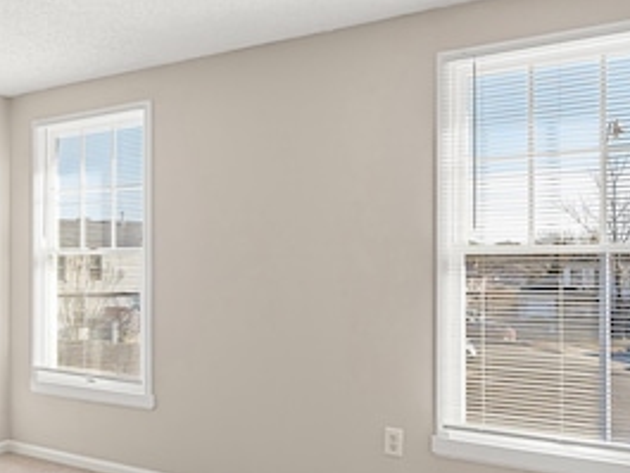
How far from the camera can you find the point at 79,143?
482cm

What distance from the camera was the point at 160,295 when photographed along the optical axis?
4.35 metres

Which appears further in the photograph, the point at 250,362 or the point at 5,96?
the point at 5,96

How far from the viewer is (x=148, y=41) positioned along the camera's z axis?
13.0 ft

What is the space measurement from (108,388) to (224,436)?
90 cm

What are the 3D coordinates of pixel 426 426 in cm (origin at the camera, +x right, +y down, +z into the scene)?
(51, 92, 363)

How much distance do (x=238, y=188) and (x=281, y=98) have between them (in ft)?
1.76

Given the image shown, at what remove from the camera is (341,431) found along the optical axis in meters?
3.81

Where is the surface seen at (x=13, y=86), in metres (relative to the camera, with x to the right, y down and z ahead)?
(-2.02, -1.01, 4.68)

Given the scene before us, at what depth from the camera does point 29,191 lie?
4.86 metres

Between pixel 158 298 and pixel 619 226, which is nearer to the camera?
pixel 619 226

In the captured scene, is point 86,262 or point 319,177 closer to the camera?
point 319,177

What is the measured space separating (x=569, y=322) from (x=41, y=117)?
3451 millimetres

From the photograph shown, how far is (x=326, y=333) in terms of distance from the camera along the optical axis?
3.88 metres

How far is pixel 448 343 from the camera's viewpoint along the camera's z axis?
12.0ft

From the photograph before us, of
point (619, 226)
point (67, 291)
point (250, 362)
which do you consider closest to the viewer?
point (619, 226)

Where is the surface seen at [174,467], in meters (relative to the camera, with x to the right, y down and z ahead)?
(-0.84, 1.38, 4.22)

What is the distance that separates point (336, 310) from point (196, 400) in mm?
1027

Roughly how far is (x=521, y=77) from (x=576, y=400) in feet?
4.78

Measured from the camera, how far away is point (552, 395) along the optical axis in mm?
3490

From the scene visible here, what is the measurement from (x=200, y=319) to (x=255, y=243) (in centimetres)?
57

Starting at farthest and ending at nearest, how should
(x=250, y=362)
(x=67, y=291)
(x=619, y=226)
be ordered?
(x=67, y=291)
(x=250, y=362)
(x=619, y=226)

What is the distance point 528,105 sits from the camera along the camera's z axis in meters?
3.61
